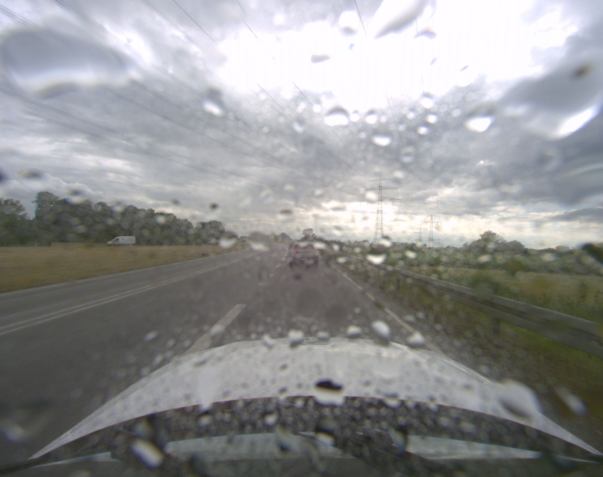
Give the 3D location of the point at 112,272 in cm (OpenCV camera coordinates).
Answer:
(-1001, 180, 1373)

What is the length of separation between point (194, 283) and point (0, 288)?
7347 mm

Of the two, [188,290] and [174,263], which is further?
[174,263]

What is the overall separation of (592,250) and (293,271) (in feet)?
183

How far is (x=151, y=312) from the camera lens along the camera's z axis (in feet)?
19.0

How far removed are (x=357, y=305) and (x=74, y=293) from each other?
884 centimetres

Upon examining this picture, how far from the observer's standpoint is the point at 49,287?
31.8 feet

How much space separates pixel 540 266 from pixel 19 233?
374 feet

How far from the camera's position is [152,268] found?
16.1 m

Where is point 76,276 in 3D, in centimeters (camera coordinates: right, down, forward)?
(-1152, 190, 1330)

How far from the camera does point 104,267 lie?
17.6m

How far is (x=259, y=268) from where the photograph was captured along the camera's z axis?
1522 centimetres

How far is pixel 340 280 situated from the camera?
10.1m

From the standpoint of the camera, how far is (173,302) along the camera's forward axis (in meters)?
6.82

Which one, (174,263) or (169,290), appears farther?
(174,263)

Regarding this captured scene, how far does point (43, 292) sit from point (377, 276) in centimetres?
1228

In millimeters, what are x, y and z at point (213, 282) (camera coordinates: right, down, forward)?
(-3461, 1703, 10150)

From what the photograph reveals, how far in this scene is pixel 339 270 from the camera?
13452 mm

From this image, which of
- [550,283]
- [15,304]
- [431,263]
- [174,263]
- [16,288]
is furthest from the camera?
[431,263]

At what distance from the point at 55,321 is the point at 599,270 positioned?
65293mm

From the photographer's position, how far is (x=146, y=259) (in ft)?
79.6

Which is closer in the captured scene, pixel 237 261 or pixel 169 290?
pixel 169 290

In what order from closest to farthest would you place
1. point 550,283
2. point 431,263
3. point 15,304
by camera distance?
point 15,304
point 550,283
point 431,263
